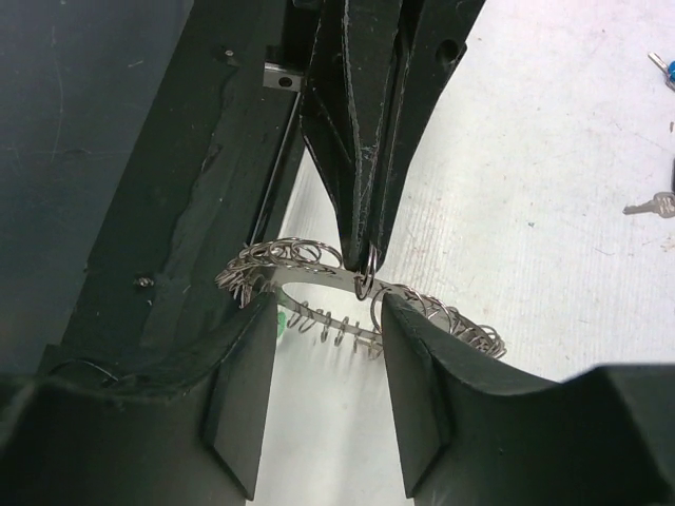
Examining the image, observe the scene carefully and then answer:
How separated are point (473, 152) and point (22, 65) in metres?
0.46

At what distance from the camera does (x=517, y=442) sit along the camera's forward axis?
0.05m

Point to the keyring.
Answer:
(317, 276)

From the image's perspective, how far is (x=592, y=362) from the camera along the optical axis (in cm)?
34.9

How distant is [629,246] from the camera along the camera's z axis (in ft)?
1.23

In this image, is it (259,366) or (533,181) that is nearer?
(259,366)

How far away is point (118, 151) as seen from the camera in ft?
1.29

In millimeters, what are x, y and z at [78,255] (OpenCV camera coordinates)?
(-229, 4, 367)

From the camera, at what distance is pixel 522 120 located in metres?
0.41

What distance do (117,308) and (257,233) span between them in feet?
0.45

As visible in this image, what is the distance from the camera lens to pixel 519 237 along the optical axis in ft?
1.24

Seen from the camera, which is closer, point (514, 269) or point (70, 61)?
point (514, 269)

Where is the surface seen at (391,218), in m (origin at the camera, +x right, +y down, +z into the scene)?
(0.021, -0.012, 0.152)

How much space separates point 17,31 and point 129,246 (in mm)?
272

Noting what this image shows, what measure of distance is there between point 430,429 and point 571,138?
0.42 m

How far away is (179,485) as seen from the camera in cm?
6.2

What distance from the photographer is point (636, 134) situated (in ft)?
1.33

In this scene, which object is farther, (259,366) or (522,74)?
(522,74)
